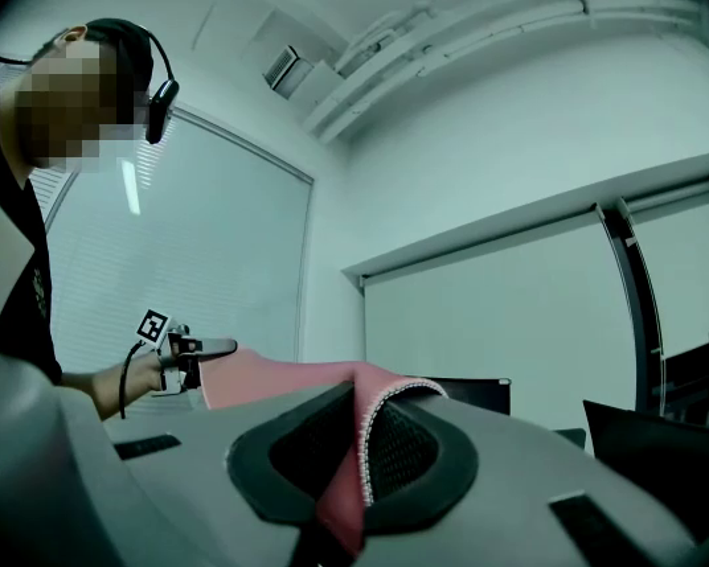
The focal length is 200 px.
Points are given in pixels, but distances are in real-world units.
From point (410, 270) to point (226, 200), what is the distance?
39.47 inches

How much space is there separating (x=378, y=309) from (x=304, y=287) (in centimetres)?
44.8

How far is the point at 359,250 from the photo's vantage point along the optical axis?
3.873 feet

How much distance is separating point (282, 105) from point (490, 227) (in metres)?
1.627

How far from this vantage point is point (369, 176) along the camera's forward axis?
50.93 inches

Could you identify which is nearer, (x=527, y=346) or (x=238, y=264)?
(x=527, y=346)

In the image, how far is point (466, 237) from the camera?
0.829 m

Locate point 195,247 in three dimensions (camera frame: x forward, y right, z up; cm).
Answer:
(68.5, -64.9, 14.5)

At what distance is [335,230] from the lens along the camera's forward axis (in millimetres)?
1283

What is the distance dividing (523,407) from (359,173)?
168.1 cm

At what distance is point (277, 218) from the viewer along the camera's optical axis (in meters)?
1.003

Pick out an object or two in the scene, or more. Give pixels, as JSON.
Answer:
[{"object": "pink cloth", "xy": [353, 469]}]

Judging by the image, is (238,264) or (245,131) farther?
(245,131)

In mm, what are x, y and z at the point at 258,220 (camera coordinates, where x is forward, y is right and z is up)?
(922, -481, 317)

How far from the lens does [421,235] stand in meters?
0.901

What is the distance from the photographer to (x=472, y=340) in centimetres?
76.6

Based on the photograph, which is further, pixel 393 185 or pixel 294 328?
pixel 393 185

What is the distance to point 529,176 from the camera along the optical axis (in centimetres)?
58.2
